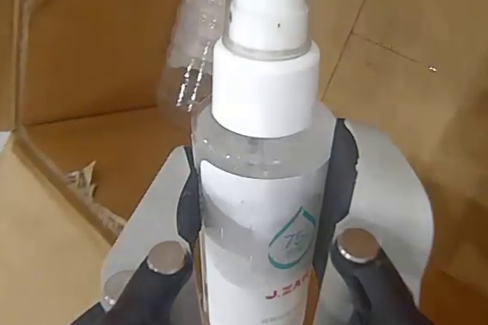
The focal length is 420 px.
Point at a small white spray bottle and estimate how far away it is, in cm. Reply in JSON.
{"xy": [265, 133], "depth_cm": 9.9}
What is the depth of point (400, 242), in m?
0.089
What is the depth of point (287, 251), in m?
0.119
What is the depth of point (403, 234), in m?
0.090
